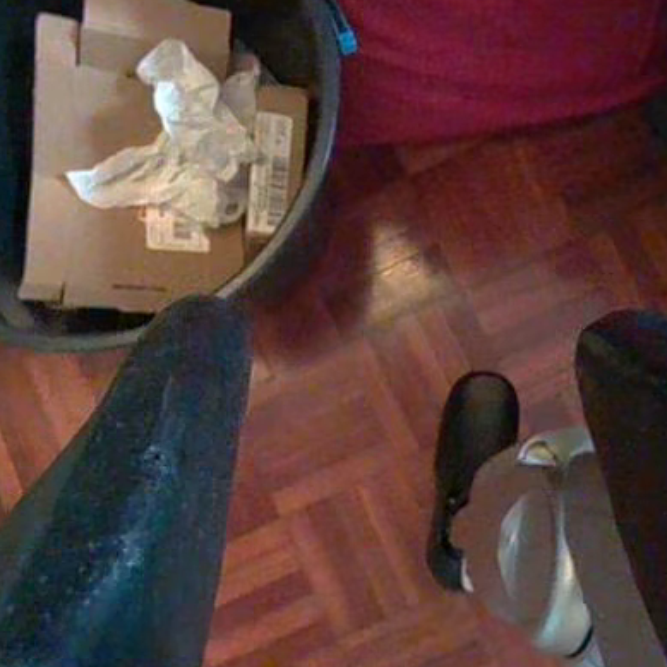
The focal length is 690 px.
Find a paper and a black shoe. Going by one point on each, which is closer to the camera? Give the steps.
Paper: at (189, 174), depth: about 53.2 cm
Black shoe: at (479, 426), depth: about 61.5 cm
Comparison: 53.2 < 61.5
Closer: paper
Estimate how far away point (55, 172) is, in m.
0.528
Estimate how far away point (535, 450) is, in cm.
33.2
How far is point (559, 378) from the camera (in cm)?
64.7
